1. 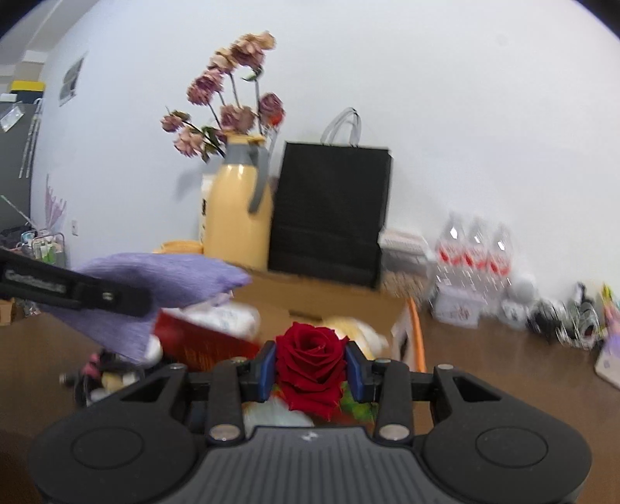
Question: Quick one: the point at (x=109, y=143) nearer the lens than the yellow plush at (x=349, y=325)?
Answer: no

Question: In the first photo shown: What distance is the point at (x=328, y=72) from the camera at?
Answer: That's 63 centimetres.

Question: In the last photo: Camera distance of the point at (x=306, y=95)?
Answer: Roughly 67 centimetres.

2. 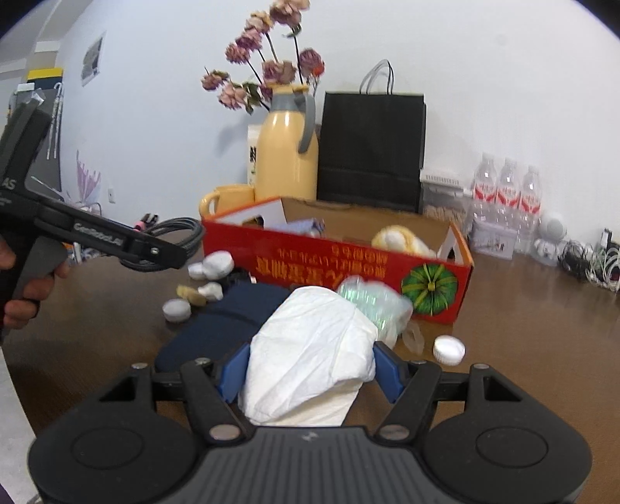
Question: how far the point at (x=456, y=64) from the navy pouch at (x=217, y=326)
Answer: Just about 80 centimetres.

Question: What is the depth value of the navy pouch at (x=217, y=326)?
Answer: Close to 22 centimetres.

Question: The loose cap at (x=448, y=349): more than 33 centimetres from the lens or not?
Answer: no

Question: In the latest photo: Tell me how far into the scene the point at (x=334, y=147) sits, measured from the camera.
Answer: It's 66 centimetres away.

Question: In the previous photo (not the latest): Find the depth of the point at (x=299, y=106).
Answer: About 69 centimetres.

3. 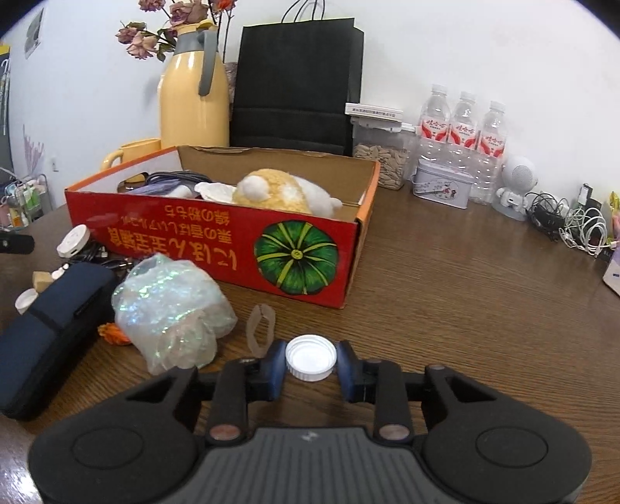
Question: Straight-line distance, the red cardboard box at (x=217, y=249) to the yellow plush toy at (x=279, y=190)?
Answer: Close to 7 centimetres.

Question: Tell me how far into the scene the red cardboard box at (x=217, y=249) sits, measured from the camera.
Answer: It's about 21 centimetres away.

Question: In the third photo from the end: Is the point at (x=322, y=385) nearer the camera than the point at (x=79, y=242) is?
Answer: yes

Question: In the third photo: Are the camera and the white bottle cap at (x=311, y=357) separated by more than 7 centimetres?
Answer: yes

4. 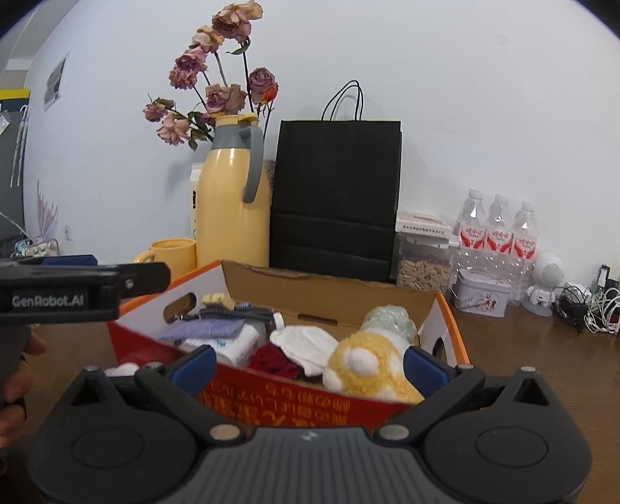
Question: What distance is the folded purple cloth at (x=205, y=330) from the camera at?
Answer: Somewhere near 28 centimetres.

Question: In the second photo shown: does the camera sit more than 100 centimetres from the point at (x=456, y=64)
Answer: no

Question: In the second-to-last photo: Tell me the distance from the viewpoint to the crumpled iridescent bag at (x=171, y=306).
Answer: About 13 centimetres from the camera.

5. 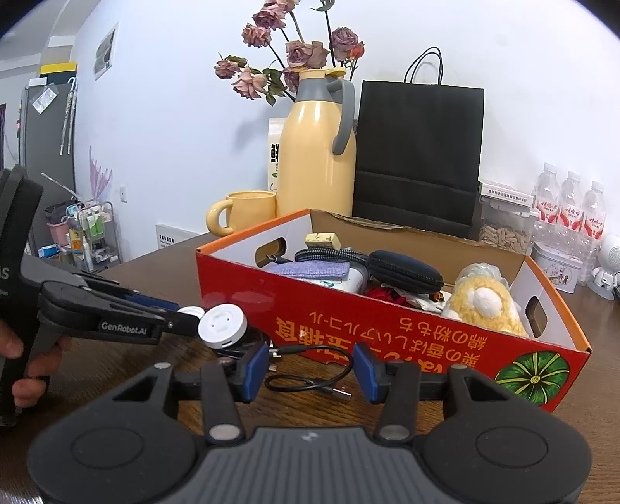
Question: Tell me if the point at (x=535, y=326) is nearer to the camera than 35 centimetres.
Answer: yes

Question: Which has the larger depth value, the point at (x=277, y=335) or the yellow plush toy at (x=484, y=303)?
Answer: The point at (x=277, y=335) sits farther back.

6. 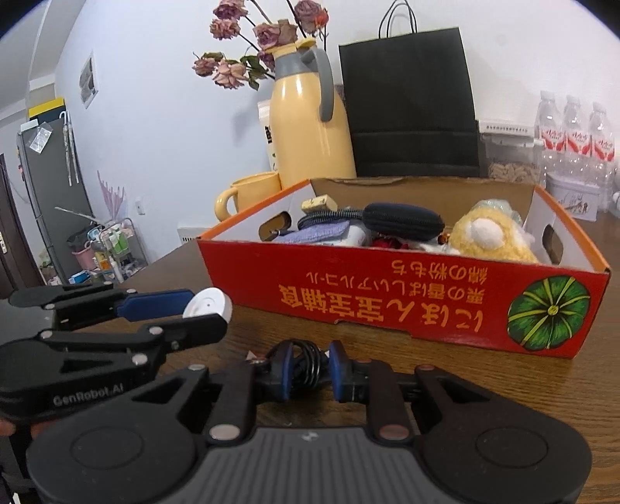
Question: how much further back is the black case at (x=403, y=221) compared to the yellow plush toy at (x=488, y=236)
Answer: 7 centimetres farther.

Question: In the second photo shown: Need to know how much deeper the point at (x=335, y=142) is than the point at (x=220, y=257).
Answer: The point at (x=335, y=142) is farther by 30 centimetres.

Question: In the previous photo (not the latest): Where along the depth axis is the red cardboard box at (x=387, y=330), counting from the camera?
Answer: It's 18 centimetres away.

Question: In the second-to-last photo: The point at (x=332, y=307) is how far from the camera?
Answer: Roughly 20 centimetres.

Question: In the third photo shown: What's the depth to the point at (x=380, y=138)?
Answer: Estimated at 46 centimetres.

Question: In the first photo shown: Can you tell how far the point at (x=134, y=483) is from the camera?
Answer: That's 3 centimetres.

